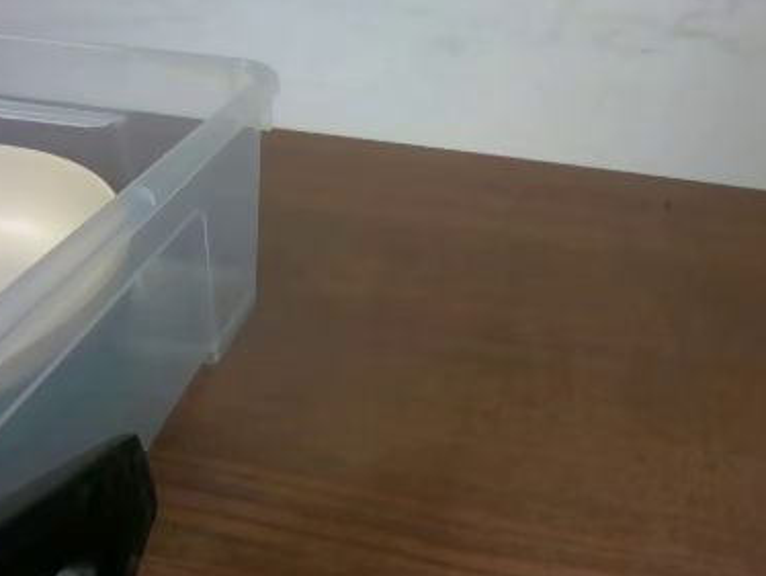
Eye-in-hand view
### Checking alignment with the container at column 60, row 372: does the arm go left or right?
Left for the container at column 60, row 372.

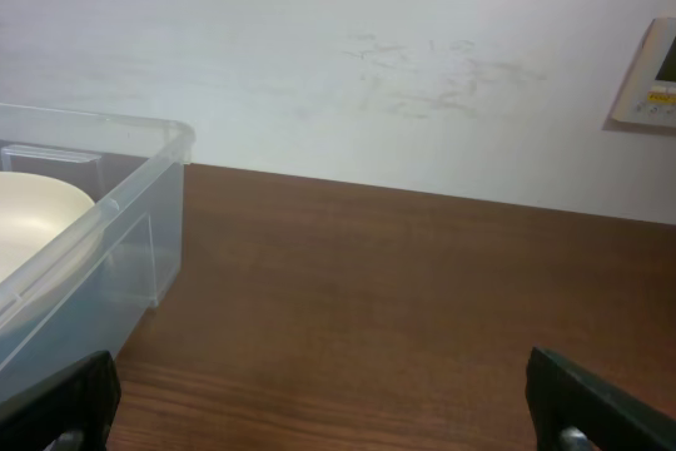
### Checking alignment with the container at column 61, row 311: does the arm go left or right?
Left for the container at column 61, row 311.

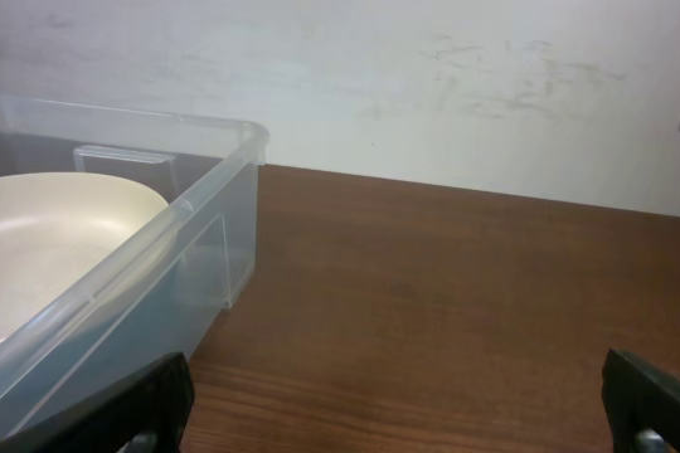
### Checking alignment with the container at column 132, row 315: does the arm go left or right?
Left for the container at column 132, row 315.

